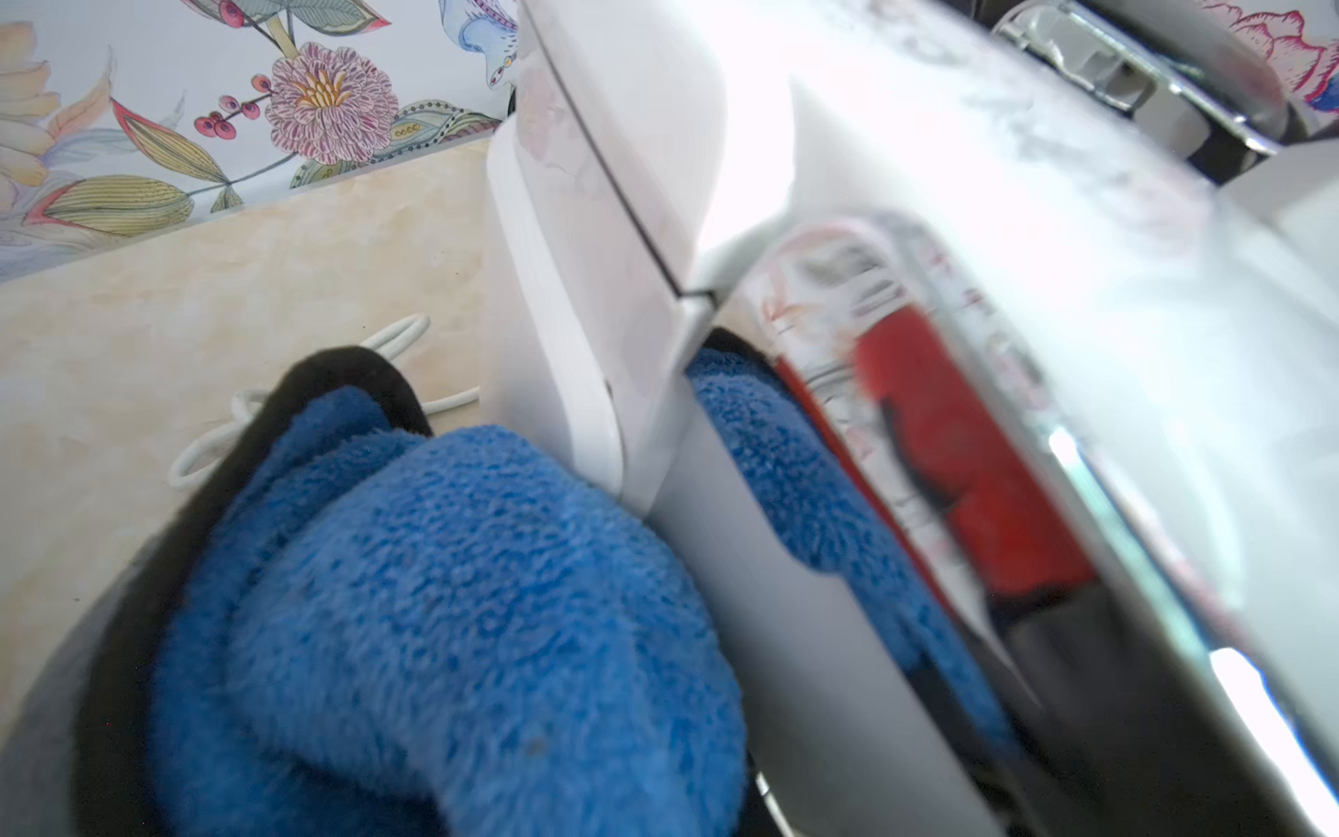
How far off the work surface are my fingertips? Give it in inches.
6.4 in
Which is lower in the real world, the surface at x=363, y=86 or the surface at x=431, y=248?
the surface at x=431, y=248
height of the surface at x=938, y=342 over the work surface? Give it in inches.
9.3 in
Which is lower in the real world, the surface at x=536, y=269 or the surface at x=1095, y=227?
the surface at x=536, y=269
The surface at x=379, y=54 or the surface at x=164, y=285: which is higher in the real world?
the surface at x=379, y=54
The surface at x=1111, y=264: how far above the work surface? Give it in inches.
9.4 in
